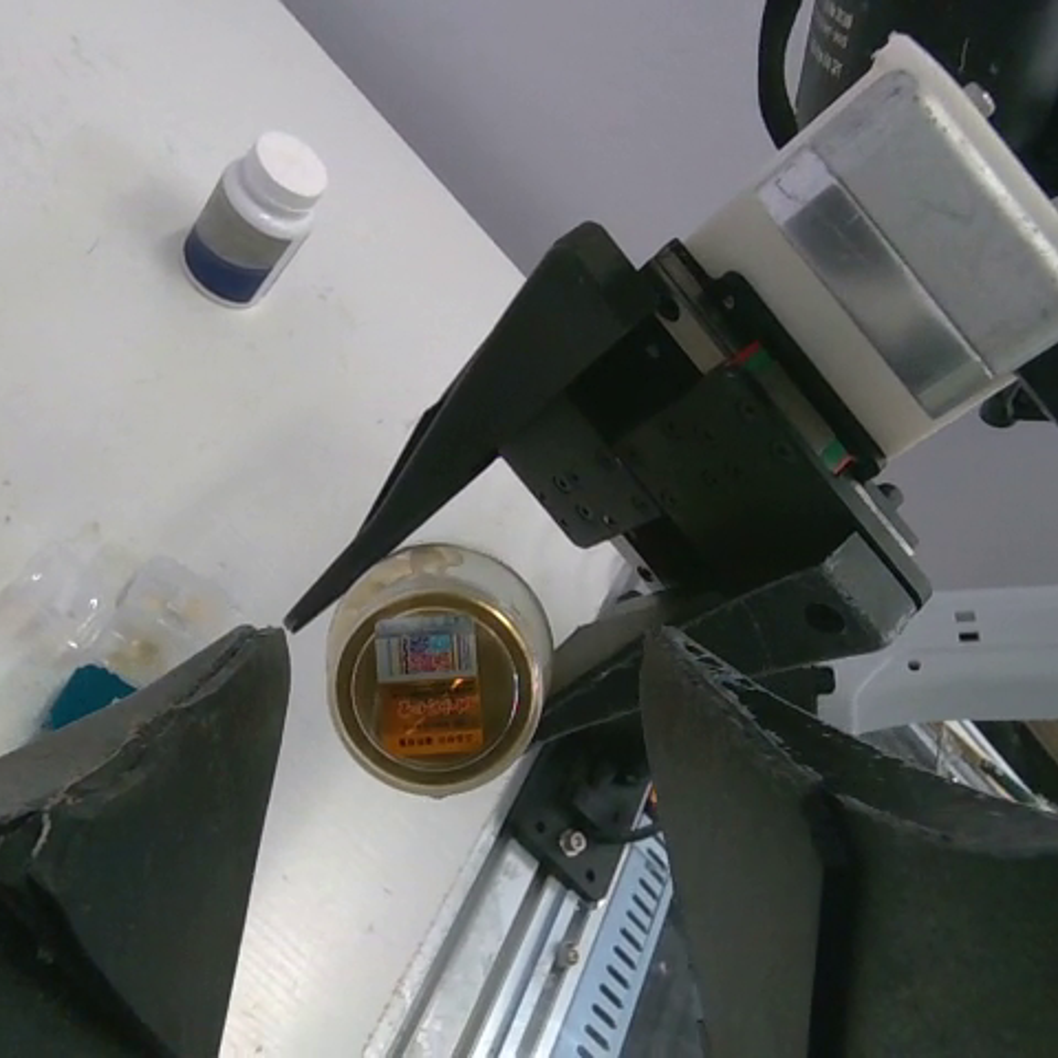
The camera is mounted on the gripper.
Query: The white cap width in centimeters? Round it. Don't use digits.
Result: Four centimetres.
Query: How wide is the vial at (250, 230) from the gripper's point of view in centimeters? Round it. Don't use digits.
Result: Five centimetres.
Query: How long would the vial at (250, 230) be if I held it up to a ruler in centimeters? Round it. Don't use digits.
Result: Nine centimetres.
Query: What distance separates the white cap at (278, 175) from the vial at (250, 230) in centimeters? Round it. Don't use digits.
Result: Three centimetres.
